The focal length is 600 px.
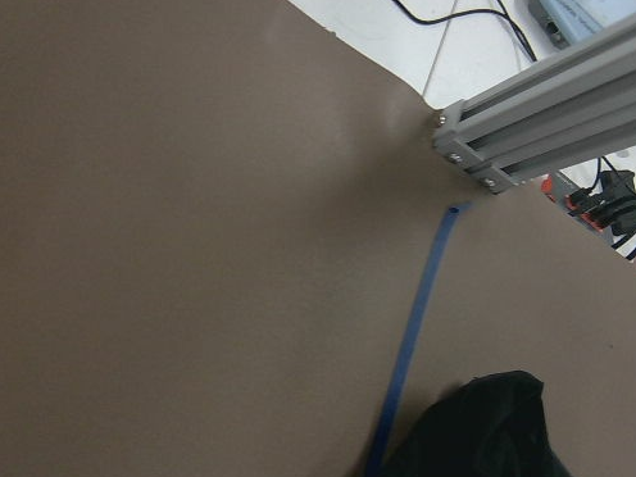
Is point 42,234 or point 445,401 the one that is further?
point 445,401

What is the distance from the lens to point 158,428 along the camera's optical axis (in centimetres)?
28.6

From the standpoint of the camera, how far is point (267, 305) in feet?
1.061

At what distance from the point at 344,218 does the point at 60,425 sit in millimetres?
183

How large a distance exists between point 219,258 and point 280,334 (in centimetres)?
5.2

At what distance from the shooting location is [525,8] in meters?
0.646

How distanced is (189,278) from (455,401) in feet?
0.529

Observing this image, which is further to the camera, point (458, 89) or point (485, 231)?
point (458, 89)

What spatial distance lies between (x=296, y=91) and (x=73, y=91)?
123 mm

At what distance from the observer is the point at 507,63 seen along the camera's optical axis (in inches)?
24.19

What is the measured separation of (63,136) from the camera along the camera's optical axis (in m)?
0.288

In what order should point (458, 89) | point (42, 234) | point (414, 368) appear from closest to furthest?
point (42, 234), point (414, 368), point (458, 89)

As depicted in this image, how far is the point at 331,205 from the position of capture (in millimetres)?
354

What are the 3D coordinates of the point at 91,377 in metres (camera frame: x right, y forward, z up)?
(-0.103, 0.276, -0.063)

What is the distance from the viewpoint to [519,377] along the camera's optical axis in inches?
12.56

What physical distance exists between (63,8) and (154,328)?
163 mm

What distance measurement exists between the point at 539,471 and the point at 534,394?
42 mm

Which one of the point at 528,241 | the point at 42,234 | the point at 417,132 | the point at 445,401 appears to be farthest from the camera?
the point at 528,241

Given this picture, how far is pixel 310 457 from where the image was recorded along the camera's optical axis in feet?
1.052

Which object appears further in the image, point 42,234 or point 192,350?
point 192,350

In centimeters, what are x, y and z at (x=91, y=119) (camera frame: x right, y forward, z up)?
(-11.0, 29.6, 5.8)

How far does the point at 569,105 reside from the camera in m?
0.319

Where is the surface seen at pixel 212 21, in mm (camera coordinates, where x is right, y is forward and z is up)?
(-59, 337, 121)
